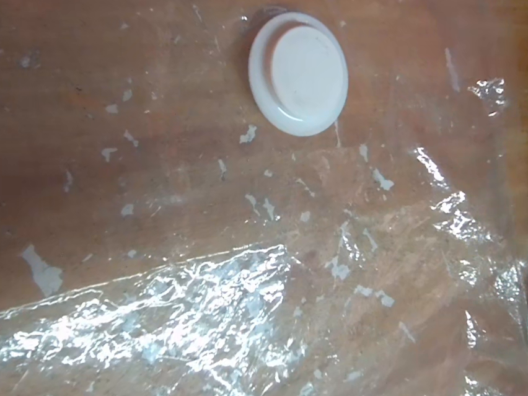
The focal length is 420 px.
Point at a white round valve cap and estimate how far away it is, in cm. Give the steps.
Position in the image: (299, 77)
Edge pixels: (298, 12), (298, 135)
Span in pixels = 135 - 12 = 123 px
True span: about 5.8 cm
Depth = focal length * true span / span in pixels = 420 * 5.8 / 123 = 19.8 cm
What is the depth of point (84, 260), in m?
0.165
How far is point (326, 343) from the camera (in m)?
0.224
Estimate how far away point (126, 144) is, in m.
0.172
